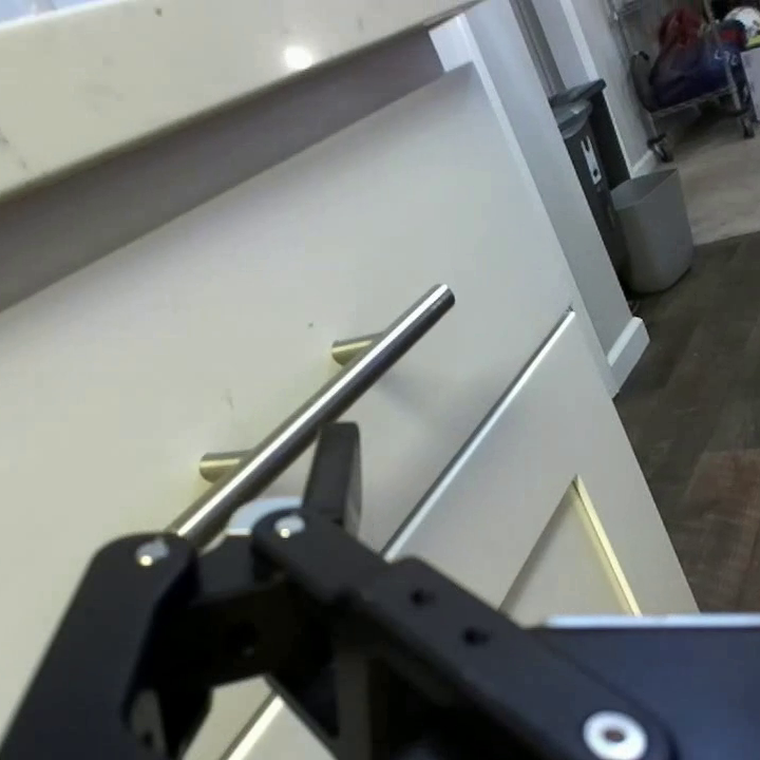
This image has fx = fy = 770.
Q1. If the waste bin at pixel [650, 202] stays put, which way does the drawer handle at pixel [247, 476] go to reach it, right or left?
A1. right

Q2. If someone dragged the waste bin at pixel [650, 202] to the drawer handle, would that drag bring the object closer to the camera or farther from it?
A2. closer

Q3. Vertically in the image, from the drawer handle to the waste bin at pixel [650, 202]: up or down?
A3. up

